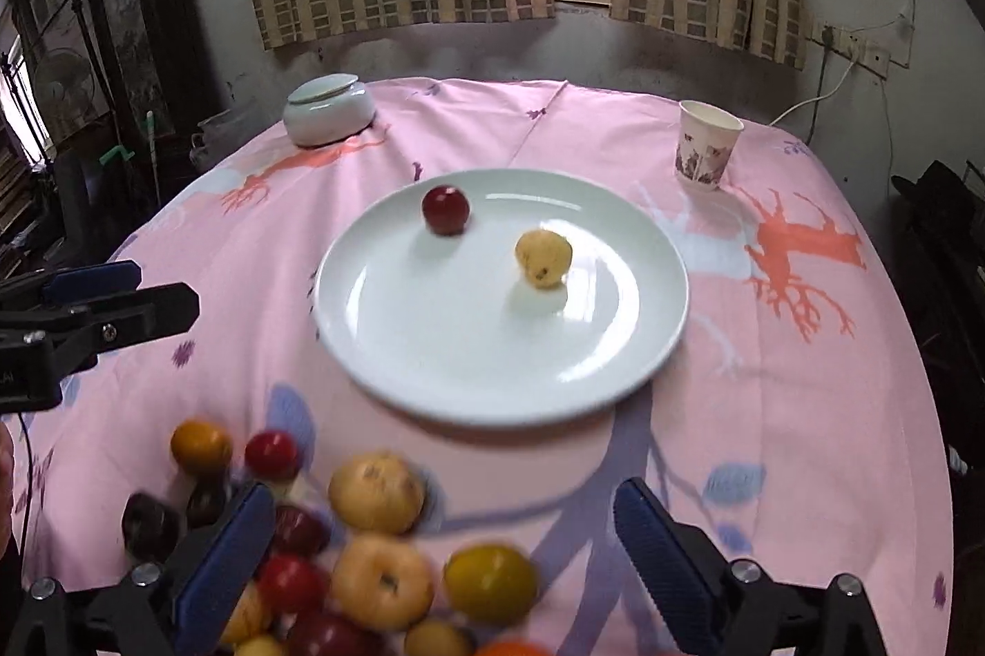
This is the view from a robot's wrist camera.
Does a band rising from the image's bottom edge touch the big dark fruit at (150, 525) before it touches the little red fruit at (446, 211)?
Answer: yes
After a horizontal flip of the image, would the big dark fruit at (150, 525) sit on the left side of the little red fruit at (446, 211)?
Answer: no
Sweeping your gaze from the left side of the picture, which of the big dark fruit at (150, 525) or the little red fruit at (446, 211) would you notice later?
Answer: the little red fruit
